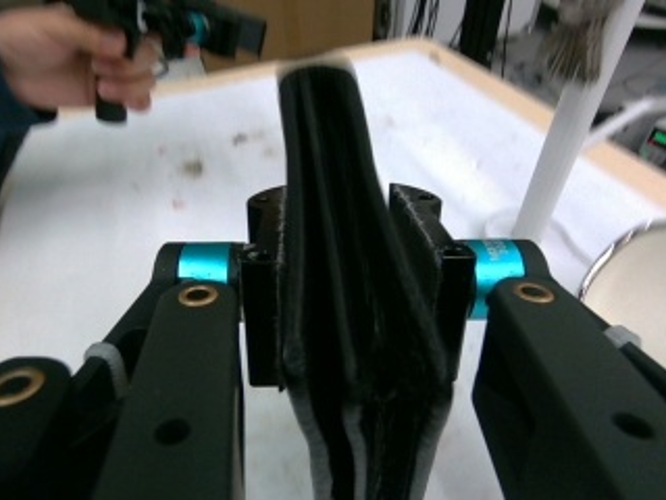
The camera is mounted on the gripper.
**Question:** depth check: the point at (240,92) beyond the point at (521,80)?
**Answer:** No.

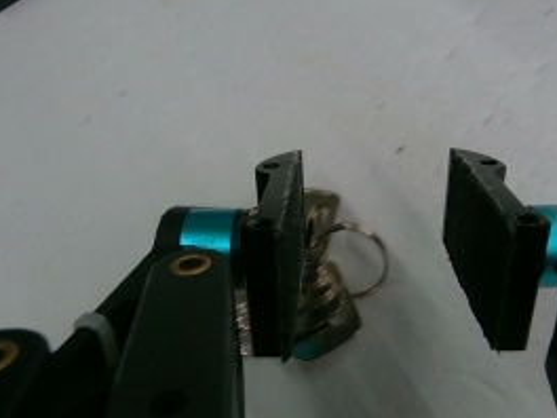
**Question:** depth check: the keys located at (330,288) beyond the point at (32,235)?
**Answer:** No.

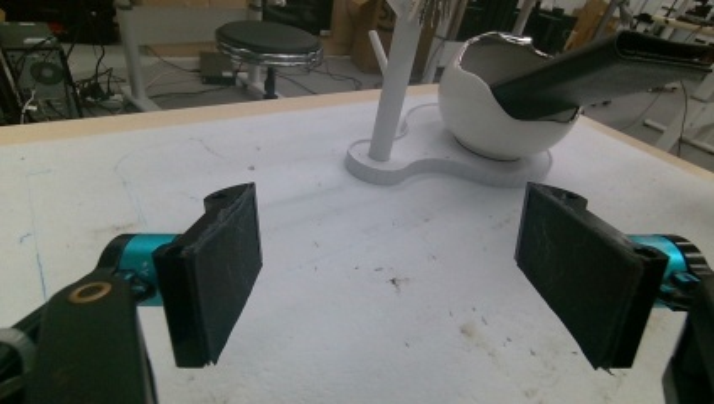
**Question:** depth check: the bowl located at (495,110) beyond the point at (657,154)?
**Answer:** No.

